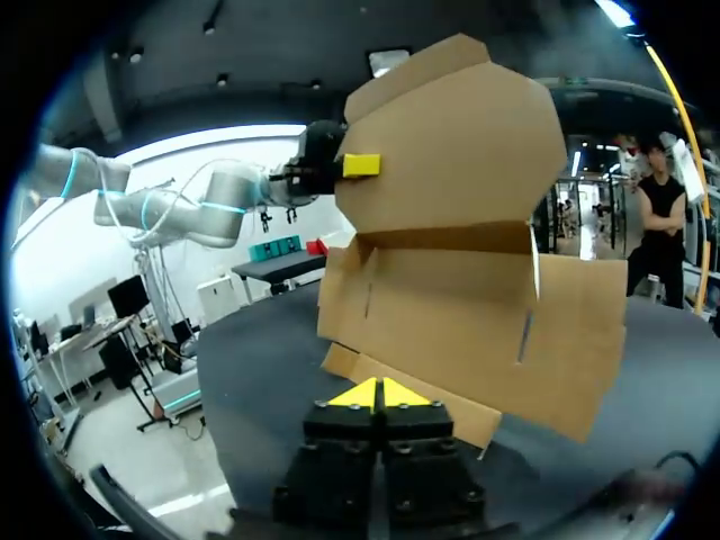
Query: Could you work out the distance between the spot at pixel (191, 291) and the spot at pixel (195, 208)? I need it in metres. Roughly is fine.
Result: 2.68
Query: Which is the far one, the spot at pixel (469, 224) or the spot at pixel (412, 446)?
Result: spot at pixel (469, 224)
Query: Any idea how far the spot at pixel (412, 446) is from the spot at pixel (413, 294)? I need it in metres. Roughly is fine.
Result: 0.19
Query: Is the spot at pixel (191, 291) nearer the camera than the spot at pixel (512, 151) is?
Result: No
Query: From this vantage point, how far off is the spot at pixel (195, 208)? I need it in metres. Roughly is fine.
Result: 0.33
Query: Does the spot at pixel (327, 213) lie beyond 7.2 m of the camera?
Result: No
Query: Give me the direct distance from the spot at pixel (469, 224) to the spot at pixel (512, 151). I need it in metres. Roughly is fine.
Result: 0.07
